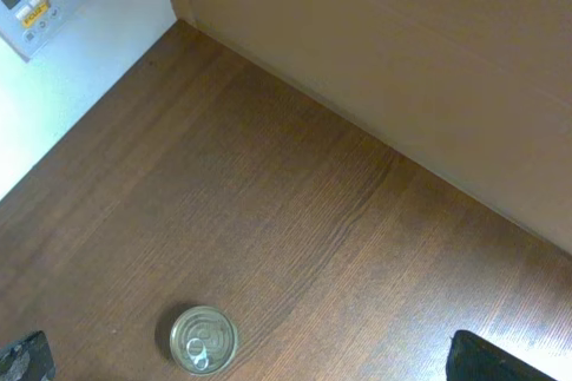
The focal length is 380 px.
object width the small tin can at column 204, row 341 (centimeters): 7.4
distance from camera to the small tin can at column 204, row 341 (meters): 0.435
